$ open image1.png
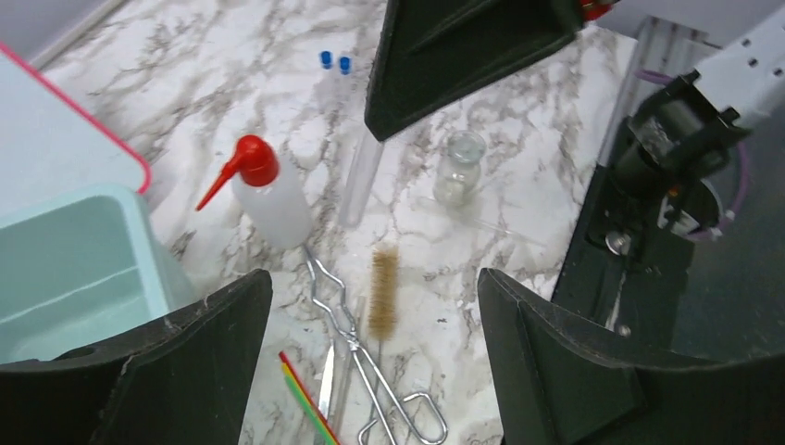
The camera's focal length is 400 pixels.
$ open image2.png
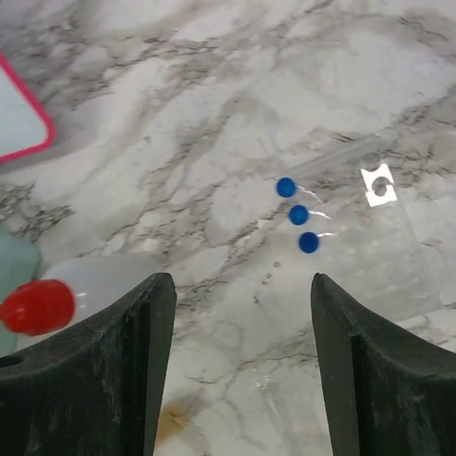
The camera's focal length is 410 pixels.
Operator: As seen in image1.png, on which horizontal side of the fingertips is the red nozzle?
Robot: left
